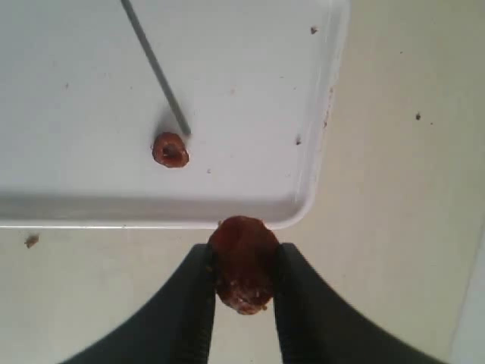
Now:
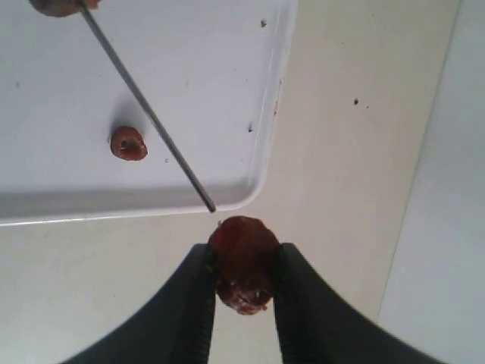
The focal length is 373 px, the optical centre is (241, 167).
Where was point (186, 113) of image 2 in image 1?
[230, 121]
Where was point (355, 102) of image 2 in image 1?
[417, 117]
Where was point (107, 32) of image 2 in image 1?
[154, 37]
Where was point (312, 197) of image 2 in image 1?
[368, 221]
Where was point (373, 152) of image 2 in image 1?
[439, 173]
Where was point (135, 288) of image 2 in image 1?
hidden
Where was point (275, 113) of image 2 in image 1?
[325, 124]
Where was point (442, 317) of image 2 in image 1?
out of view
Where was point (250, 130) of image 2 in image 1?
[298, 143]
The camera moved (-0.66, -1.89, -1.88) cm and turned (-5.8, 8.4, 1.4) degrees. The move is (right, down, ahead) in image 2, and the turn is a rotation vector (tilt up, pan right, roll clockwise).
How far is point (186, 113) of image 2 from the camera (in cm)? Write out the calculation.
In image 1: (230, 121)
Lens distortion: small
With the camera's turn undone = (230, 121) rotated by (5.8, -8.4, -1.4) degrees = (172, 82)
Shift in y = 82 - 113 = -31 px
Pixels from centre = 82 - 167 = -85 px
Depth = (focal length × move down - pixels from centre × move ahead) / shift = (373 × (-1.89) - (-85) × (-1.88)) / (-31) = (-704.97 - 159.8) / (-31) = -864.77 / (-31) = 27.9 cm
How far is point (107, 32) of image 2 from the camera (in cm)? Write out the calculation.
In image 1: (154, 37)
Lens distortion: small
With the camera's turn undone = (154, 37) rotated by (5.8, -8.4, -1.4) degrees = (85, -12)
Shift in y = -12 - 32 = -44 px
Pixels from centre = -12 - 167 = -179 px
Depth = (focal length × move down - pixels from centre × move ahead) / shift = (373 × (-1.89) - (-179) × (-1.88)) / (-44) = (-704.97 - 336.52) / (-44) = -1041.49 / (-44) = 23.7 cm
